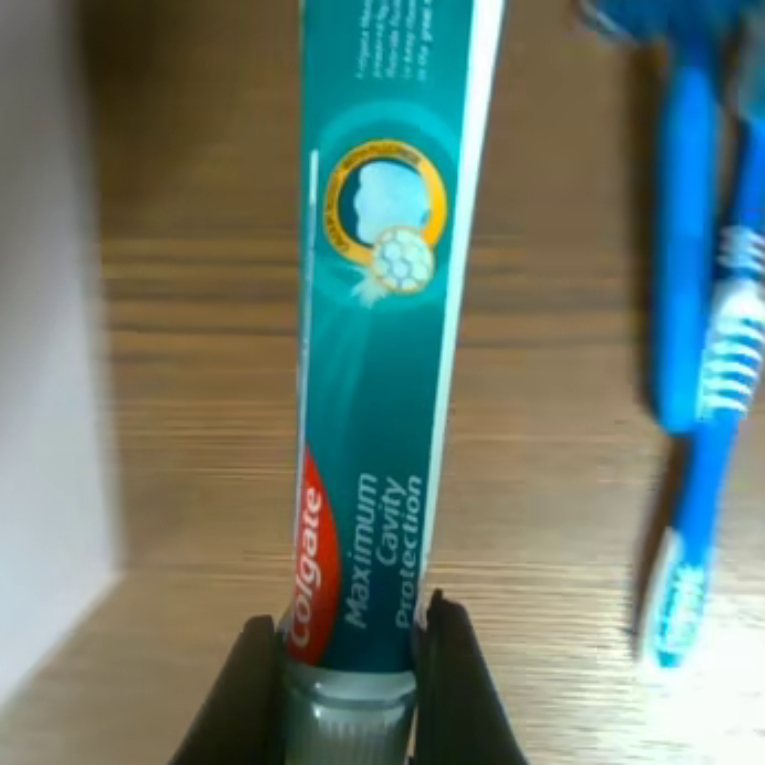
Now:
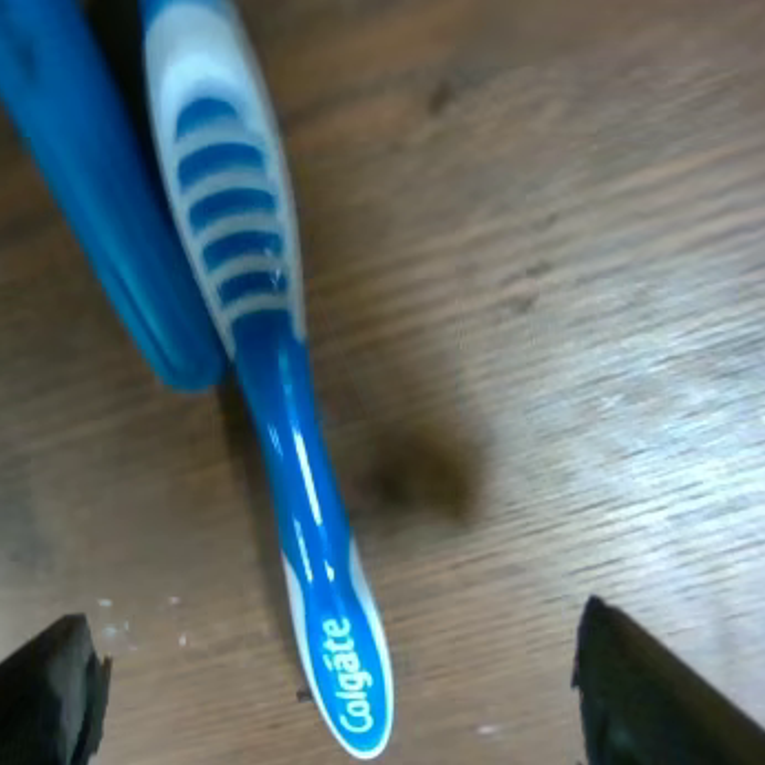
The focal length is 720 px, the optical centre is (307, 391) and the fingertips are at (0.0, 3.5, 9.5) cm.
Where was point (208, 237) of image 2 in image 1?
[722, 369]
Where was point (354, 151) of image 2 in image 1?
out of view
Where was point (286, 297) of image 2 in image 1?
[744, 406]
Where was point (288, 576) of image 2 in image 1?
[672, 541]
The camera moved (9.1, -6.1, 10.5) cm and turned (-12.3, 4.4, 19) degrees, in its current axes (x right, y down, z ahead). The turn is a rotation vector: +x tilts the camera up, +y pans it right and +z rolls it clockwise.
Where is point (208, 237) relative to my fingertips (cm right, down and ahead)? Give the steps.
In image 1: (722, 369)
Lens distortion: small
With the camera's turn undone = (722, 369) rotated by (12.3, -4.4, -19) degrees = (615, 89)
Shift in x = 615 - 208 = 407 px
Pixels from centre = 615 - 307 = 308 px
Depth = (focal length · move right - pixels from centre · move ahead) / shift = (720 · 9.1 - 308 · 10.5) / 407 = (6552 - 3234) / 407 = 3318 / 407 = 8.2 cm
Right of the camera = (x - centre x) · depth / focal length = (208 - 307) · 8.2 / 720 = -1.1 cm
Down from the camera = (y - centre y) · depth / focal length = (237 - 391) · 8.2 / 720 = -1.8 cm
Offset = (right, down, depth) - fingertips = (-1.1, -1.8, 8.2) - (0.0, 3.5, 9.5) = (-1.1, -5.3, -1.3) cm
Between the fingers? no
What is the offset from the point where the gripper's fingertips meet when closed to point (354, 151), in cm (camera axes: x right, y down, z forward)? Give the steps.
In image 1: out of view, so can't triangulate
Depth ≈ 8.9 cm
Right of the camera = (x - centre x) · depth / focal length = (354 - 307) · 8.9 / 720 = 0.6 cm
Down from the camera = (y - centre y) · depth / focal length = (151 - 391) · 8.9 / 720 = -3.0 cm
Offset = (right, down, depth) - fingertips = (0.6, -3.0, 8.9) - (0.0, 3.5, 9.5) = (0.6, -6.5, -0.6) cm
Between the fingers? no
